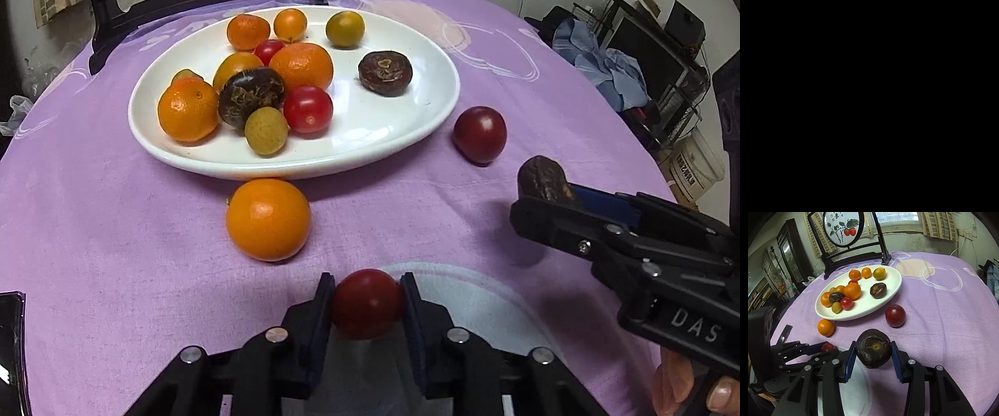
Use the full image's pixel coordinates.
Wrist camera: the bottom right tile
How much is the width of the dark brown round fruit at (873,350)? 4 centimeters
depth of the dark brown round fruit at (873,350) 10 centimeters
